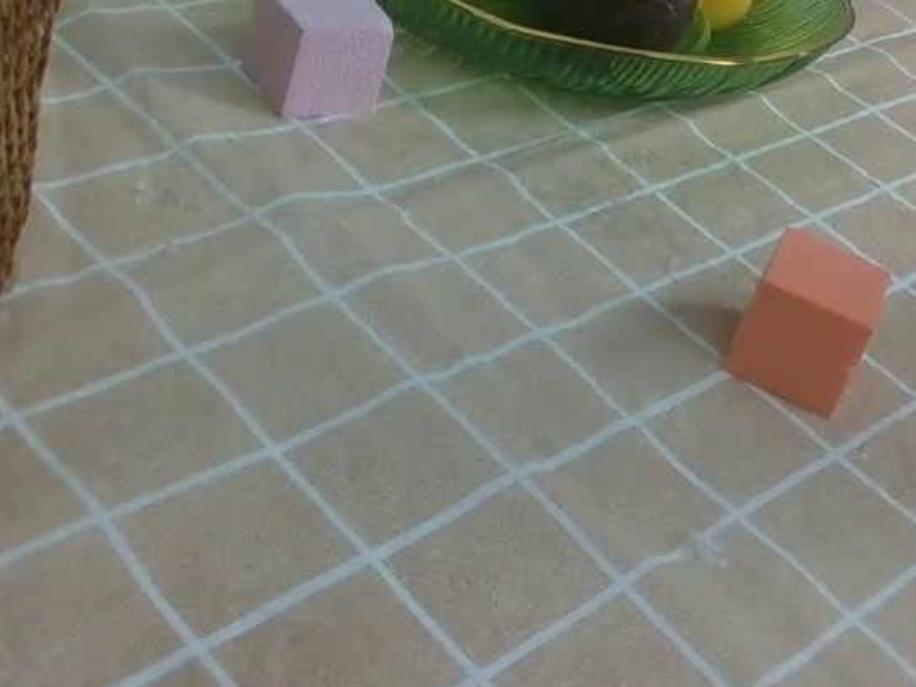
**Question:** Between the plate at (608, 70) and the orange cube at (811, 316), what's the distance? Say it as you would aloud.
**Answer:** fifteen centimetres

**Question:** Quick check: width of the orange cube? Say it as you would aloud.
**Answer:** four centimetres

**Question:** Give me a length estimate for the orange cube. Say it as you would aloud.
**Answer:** five centimetres

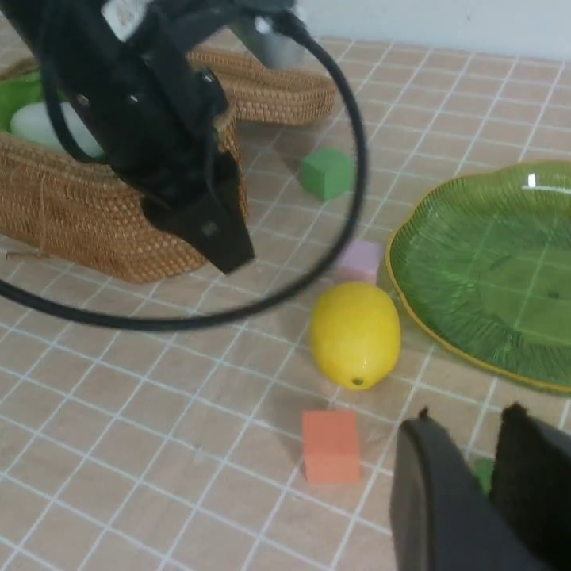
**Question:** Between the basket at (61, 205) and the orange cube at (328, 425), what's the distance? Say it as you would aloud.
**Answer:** thirty centimetres

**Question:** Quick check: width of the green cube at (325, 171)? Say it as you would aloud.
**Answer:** five centimetres

